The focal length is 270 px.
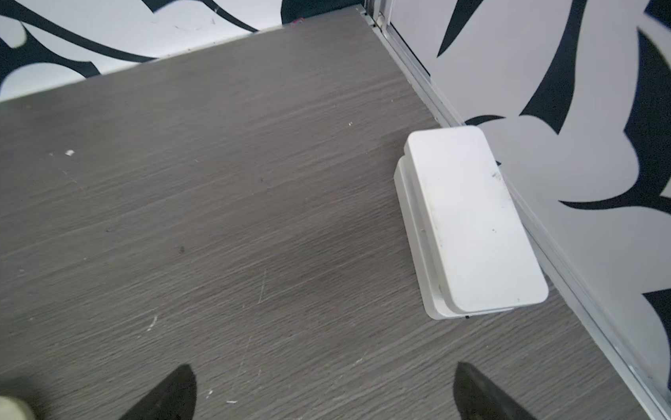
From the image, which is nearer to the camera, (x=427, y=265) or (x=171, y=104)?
(x=427, y=265)

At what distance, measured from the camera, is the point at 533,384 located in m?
0.203

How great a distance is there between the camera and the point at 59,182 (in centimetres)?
27.2

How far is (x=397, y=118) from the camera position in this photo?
1.078 feet

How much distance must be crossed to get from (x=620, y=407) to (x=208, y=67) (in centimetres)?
52.1

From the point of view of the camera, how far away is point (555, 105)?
26.3cm

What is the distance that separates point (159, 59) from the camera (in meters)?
0.375

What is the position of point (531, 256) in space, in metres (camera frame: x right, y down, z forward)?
(0.144, 0.032, 0.196)

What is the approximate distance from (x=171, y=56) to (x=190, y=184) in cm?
21.2

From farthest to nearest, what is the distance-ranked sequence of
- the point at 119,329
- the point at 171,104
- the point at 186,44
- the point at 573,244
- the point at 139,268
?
the point at 186,44, the point at 171,104, the point at 573,244, the point at 139,268, the point at 119,329

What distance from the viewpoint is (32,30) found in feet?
1.020

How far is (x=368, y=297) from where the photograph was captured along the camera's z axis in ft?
0.752

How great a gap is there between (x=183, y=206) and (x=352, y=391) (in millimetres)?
224

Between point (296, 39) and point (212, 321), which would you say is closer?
point (212, 321)

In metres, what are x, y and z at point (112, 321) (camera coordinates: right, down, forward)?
(-0.188, 0.088, 0.217)

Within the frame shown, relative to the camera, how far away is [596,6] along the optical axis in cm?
21.6

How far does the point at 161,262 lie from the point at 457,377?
252 millimetres

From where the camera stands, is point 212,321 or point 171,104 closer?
point 212,321

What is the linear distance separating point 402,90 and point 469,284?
0.255m

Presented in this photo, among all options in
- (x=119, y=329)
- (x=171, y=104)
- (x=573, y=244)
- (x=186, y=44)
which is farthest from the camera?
(x=186, y=44)

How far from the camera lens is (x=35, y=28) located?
1.017ft

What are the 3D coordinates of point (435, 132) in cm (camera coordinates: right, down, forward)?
(8.9, -6.3, 24.1)

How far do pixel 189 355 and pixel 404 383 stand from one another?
0.171 meters
